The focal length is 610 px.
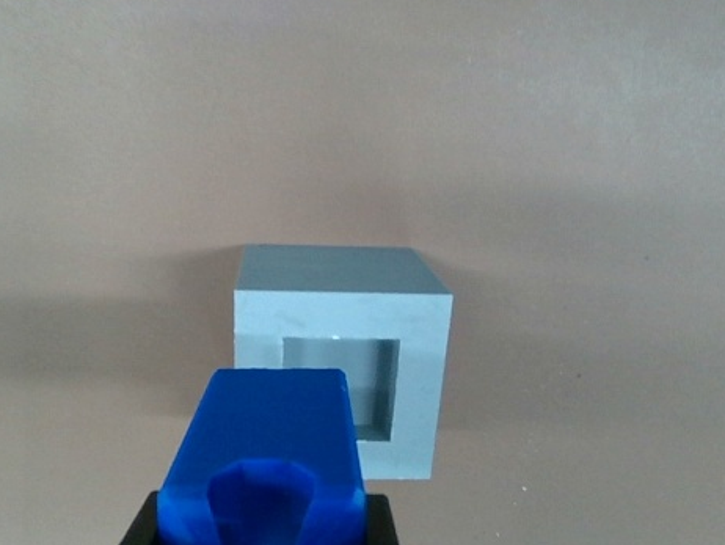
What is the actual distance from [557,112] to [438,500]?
23.8cm

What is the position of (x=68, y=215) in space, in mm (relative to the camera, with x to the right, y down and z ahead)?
(-149, -29, 297)

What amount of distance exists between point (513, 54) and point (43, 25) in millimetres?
224

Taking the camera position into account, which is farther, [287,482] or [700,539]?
[700,539]

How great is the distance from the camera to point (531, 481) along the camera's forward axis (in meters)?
0.384

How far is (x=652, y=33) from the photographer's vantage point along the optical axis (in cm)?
31.6

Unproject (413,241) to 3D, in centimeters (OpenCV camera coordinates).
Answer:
(2.7, -1.6, 32.8)

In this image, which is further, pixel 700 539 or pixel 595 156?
pixel 700 539

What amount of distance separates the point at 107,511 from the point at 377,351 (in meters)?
0.211

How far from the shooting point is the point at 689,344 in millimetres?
371

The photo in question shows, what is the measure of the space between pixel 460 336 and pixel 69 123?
0.767 feet

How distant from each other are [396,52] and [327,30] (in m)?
0.035

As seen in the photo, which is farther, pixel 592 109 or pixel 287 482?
pixel 592 109

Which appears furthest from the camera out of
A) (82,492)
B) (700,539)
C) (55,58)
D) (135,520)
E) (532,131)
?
(700,539)

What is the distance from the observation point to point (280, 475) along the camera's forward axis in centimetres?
14.3

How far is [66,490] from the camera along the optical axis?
34.0cm

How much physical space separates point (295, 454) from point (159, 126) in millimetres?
204

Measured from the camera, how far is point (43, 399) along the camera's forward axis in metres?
0.322

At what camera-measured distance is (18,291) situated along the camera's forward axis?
0.304 meters

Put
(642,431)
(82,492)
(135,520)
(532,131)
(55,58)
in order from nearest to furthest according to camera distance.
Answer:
(135,520), (55,58), (532,131), (82,492), (642,431)

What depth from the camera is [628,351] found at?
366mm

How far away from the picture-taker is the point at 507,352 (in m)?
0.355

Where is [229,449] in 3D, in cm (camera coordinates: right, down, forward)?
(-3.3, 4.5, 14.8)
